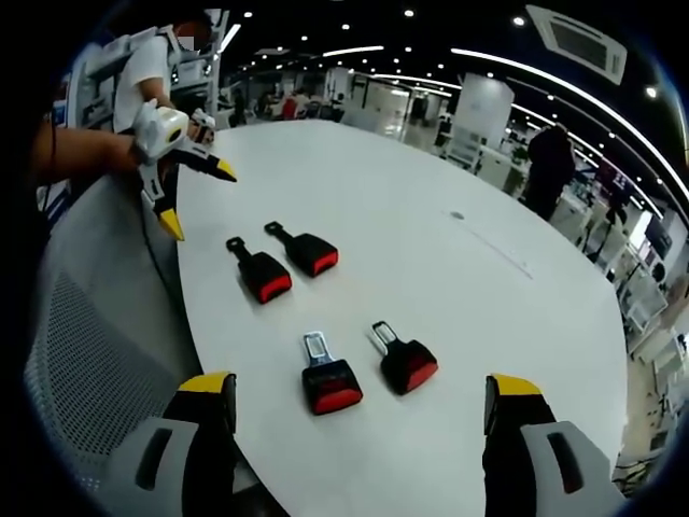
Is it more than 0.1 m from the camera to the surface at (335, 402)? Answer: yes
